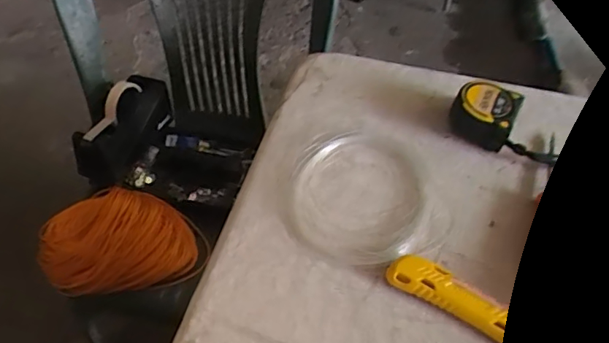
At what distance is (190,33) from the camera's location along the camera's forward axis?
3.129 feet

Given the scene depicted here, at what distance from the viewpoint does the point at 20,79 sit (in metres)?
1.863

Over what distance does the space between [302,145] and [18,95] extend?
5.254ft

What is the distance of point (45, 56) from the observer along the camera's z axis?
6.243ft

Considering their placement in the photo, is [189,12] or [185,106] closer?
[189,12]

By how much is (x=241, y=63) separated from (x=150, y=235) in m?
0.342

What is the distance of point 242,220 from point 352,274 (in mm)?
115

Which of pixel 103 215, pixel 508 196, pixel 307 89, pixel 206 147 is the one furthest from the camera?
pixel 206 147

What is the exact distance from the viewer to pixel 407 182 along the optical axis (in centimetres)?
53.9

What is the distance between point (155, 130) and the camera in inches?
41.19

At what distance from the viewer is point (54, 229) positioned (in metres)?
0.874

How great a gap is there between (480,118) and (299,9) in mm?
1794

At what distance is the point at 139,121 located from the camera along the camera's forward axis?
100.2cm

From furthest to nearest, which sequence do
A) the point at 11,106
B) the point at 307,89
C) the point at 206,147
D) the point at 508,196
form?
the point at 11,106
the point at 206,147
the point at 307,89
the point at 508,196

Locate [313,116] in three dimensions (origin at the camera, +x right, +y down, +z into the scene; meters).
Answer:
(0.010, -0.061, 0.592)

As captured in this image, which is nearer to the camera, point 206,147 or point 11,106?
point 206,147

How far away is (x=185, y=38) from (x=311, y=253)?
24.35 inches

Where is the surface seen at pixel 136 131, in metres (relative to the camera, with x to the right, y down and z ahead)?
(-0.314, -0.075, 0.999)

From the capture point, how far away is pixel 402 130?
0.579 meters

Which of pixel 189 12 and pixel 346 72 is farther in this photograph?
pixel 189 12

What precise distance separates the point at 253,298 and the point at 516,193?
0.279m

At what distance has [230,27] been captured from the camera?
2.935 feet

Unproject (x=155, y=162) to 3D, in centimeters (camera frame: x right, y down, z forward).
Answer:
(-28.5, -1.7, 102.0)
